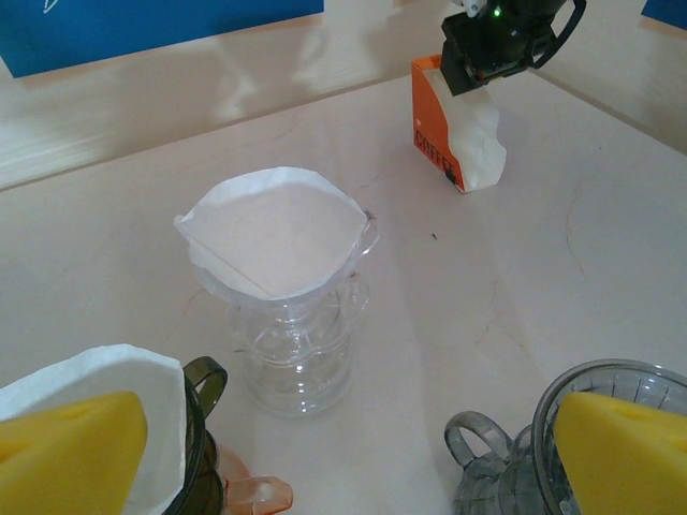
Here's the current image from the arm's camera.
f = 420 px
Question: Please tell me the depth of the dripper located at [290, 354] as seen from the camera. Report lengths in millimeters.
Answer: The depth is 297 millimeters.

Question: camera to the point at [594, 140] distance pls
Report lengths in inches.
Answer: Close to 25.0 inches.

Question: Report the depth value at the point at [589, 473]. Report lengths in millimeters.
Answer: It's about 82 millimeters away.

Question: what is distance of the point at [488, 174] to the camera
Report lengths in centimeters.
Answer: Its depth is about 54.4 centimeters.

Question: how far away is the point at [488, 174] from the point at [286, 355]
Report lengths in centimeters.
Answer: I get 38.0 centimeters.

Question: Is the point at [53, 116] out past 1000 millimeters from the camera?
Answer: No.

